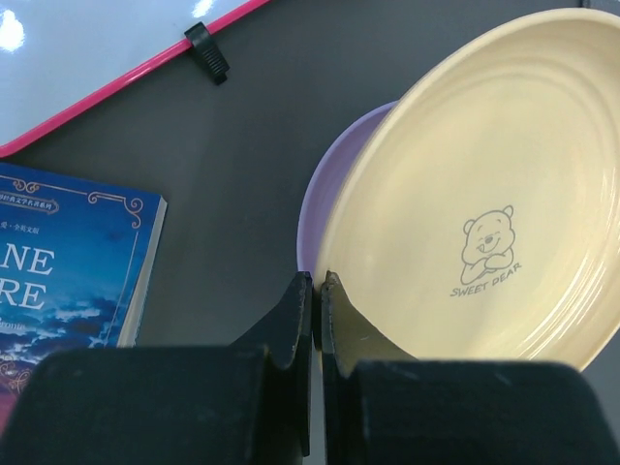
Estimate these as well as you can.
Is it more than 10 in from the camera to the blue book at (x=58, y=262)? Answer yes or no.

no

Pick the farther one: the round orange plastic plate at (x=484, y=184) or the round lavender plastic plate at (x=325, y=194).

the round lavender plastic plate

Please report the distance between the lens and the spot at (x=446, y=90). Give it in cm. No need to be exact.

15 cm

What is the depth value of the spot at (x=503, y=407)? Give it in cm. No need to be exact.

3 cm

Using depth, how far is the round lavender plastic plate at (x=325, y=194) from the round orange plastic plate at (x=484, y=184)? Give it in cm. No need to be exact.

10 cm

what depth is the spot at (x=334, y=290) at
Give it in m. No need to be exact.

0.12 m

